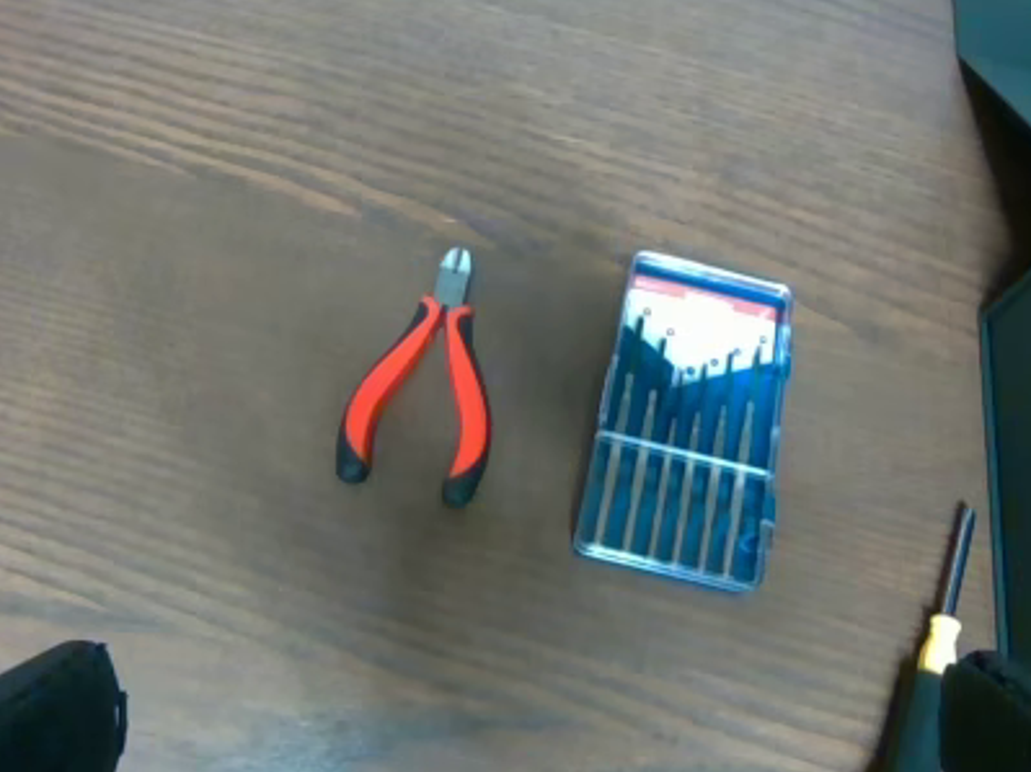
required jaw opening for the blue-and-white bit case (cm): 7
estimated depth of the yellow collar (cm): 31
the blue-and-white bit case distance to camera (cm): 33
